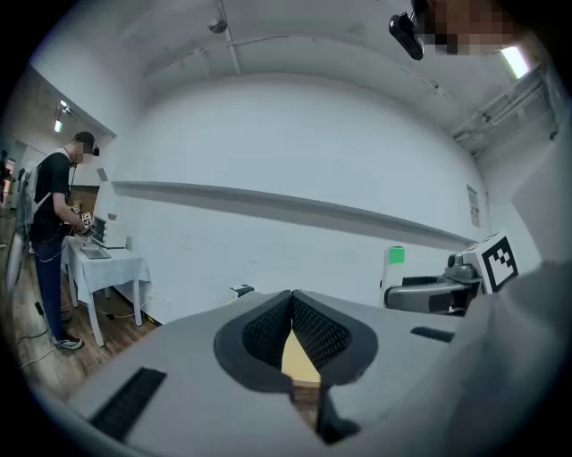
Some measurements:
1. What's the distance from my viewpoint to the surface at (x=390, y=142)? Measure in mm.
861
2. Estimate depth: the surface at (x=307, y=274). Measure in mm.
943
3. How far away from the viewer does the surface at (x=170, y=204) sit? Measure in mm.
1029
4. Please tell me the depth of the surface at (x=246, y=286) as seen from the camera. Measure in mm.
855
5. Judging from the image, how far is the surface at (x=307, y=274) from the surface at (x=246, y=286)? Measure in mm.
437
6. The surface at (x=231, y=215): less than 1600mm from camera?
yes
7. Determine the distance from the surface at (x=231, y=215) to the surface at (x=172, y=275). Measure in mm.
787
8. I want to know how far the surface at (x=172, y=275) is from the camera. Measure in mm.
951
